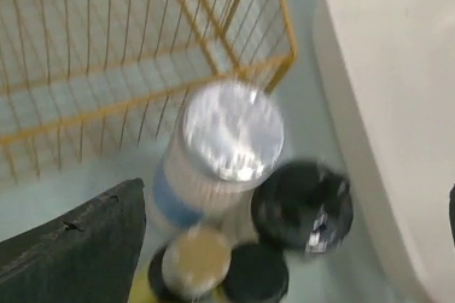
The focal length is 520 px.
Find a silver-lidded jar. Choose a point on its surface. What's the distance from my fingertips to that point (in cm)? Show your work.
Where the fingertips would meet: pixel (296, 191), depth ≈ 14.9 cm
Silver-lidded jar: pixel (225, 149), depth ≈ 27.2 cm
Forward = object depth - fingertip depth = 27.2 - 14.9 = 12.3 cm
Right of the fingertips ≈ -3.9 cm
Down from the fingertips ≈ -0.6 cm
Total distance = √(forward² + right² + down²) = √(12.3² + (-3.9)² + (-0.6)²) = 12.9 cm
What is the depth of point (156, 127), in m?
0.42
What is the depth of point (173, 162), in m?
0.30
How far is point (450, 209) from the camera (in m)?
0.15
